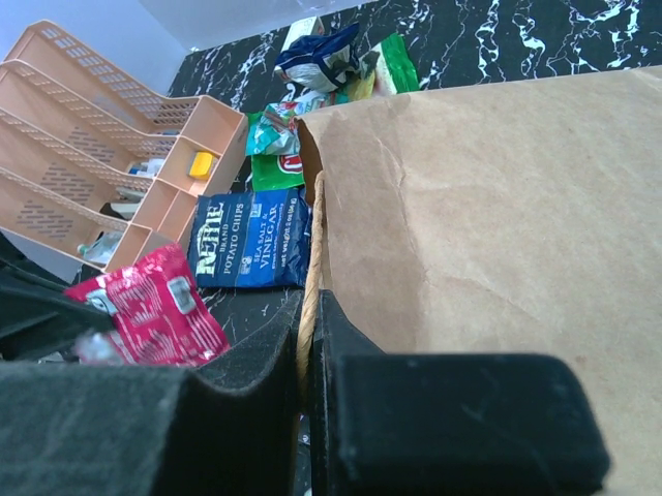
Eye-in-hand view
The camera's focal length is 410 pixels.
The estimated depth of the point at [7, 346] from the camera is 267 mm.
From the lens, the point at [25, 193] is about 698 mm away.
The distance from the camera to the point at [431, 152] comes out to 226 mm.
From where the picture was taken, the point at [208, 91] is about 853 mm away.
From the viewpoint of this photo, the point at [260, 268] is 544 mm away.
The camera sees the point at [111, 269] at a depth of 592 mm.
The actual distance between the point at [208, 91] and the point at [27, 118] is close to 327 mm.
The z-distance from the camera to the point at [27, 118] is 686 mm.
